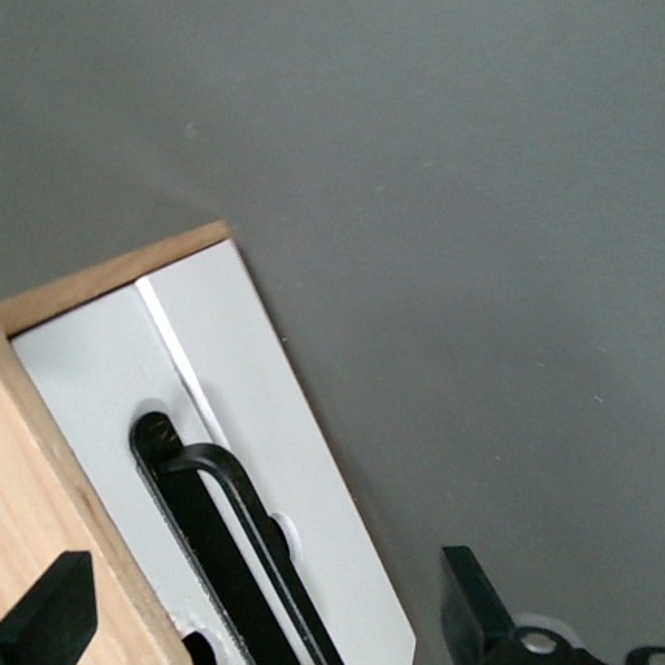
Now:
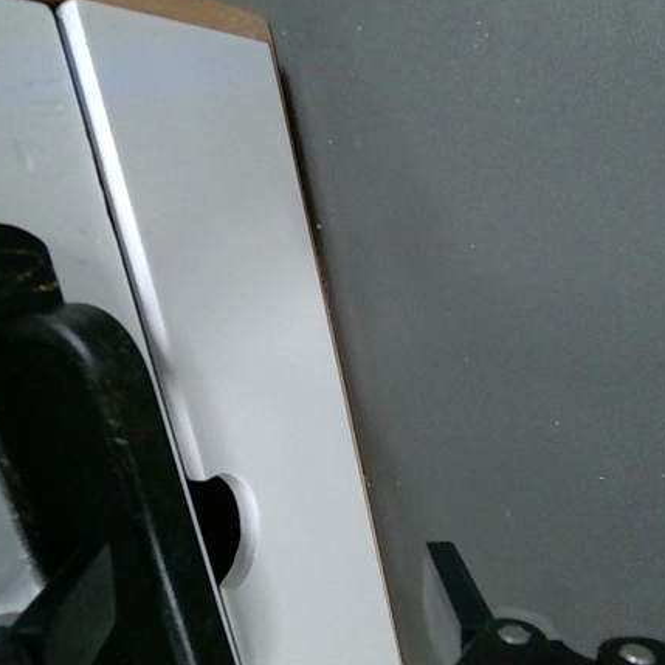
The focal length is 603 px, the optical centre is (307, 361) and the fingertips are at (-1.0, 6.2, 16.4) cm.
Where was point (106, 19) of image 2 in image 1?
[157, 278]
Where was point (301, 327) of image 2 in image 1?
[292, 410]
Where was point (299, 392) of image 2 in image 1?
[301, 451]
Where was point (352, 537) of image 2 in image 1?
[353, 535]
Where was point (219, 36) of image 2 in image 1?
[205, 251]
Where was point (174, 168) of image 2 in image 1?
[207, 344]
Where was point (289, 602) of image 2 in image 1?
[327, 583]
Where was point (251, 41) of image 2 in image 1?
[220, 242]
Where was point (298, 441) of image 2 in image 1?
[308, 482]
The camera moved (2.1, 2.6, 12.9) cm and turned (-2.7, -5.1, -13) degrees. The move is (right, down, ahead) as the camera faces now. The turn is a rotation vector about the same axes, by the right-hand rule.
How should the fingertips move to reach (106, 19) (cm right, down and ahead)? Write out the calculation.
Same point in image 1: (157, 278)
Lens distortion: small
With the camera's turn undone = (157, 278) rotated by (2.7, 5.1, 13) degrees = (237, 225)
Shift in y = 225 − 19 = 206 px
Pixels from centre = 225 − 361 = -136 px
Depth = (focal length × move down − pixels from centre × move ahead) / shift = (603 × 2.6 − (-136) × 12.9) / 206 = (1567.8 − (-1754.4)) / 206 = 3322.2 / 206 = 16.1 cm
Right of the camera ≈ -5.4 cm
Down from the camera ≈ -9.3 cm
Offset = (right, down, depth) − fingertips = (-5.4, -9.3, 16.1) − (-1.0, 6.2, 16.4) = (-4.4, -15.5, -0.3) cm
Between the fingers? no
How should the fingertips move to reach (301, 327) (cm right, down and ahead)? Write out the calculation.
Same point in image 1: (292, 410)
Lens distortion: small
With the camera's turn undone = (292, 410) rotated by (2.7, 5.1, 13) degrees = (338, 383)
Shift in y = 383 − 327 = 56 px
Pixels from centre = 383 − 361 = 22 px
Depth = (focal length × move down − pixels from centre × move ahead) / shift = (603 × 2.6 − 22 × 12.9) / 56 = (1567.8 − 283.8) / 56 = 1284 / 56 = 22.9 cm
Right of the camera = (x − centre x) × depth / focal length = (301 − 307) × 22.9 / 603 = -0.2 cm
Down from the camera = (y − centre y) × depth / focal length = (327 − 361) × 22.9 / 603 = -1.3 cm
Offset = (right, down, depth) − fingertips = (-0.2, -1.3, 22.9) − (-1.0, 6.2, 16.4) = (0.8, -7.5, 6.5) cm
Between the fingers? no
